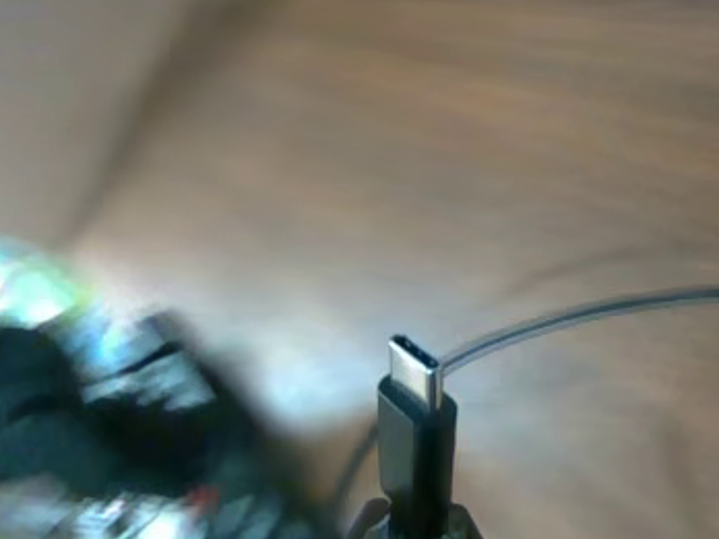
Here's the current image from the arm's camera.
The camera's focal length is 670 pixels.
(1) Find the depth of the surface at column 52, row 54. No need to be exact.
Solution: 833 millimetres
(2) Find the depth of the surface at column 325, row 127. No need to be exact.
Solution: 520 millimetres
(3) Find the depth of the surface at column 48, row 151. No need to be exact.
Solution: 868 millimetres
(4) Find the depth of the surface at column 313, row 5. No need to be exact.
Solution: 614 millimetres
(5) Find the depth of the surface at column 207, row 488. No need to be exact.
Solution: 404 millimetres
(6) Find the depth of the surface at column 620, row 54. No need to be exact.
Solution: 328 millimetres
